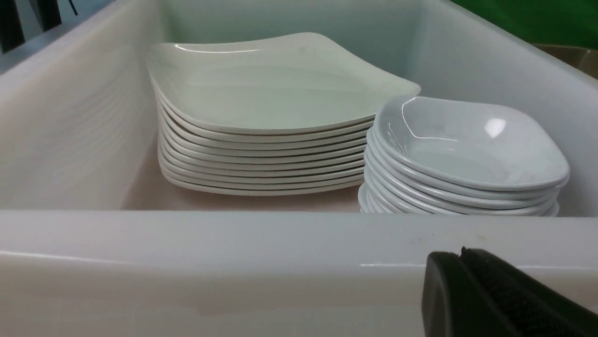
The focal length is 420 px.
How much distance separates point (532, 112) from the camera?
1.083 feet

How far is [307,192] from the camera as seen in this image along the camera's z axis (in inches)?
14.47

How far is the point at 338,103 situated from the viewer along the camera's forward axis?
443 mm

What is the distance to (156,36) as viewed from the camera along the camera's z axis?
49.4 cm

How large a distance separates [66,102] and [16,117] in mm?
56

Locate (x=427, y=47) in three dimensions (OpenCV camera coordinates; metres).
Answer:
(0.155, -0.155, 0.522)

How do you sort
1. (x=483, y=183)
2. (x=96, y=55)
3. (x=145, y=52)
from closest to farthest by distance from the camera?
(x=483, y=183) < (x=96, y=55) < (x=145, y=52)

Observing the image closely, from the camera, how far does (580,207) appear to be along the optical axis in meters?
0.278

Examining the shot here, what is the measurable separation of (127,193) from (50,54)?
0.141 m

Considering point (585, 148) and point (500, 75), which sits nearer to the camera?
point (585, 148)

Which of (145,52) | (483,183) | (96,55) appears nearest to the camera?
(483,183)

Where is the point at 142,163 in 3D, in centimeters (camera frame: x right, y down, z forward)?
(-16.2, -1.0, 43.1)

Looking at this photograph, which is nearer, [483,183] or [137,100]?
[483,183]

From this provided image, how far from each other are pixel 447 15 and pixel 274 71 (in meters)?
0.208

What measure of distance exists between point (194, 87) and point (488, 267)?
41.7 centimetres

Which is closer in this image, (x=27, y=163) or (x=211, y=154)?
(x=27, y=163)

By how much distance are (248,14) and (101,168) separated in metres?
0.292

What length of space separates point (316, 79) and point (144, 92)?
19.1cm

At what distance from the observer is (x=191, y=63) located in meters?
0.501

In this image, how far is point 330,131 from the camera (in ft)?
1.146

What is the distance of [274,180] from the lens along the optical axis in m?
0.357

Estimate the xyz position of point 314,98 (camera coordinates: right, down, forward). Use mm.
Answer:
(14, -82, 460)

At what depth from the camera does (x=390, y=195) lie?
0.891 ft
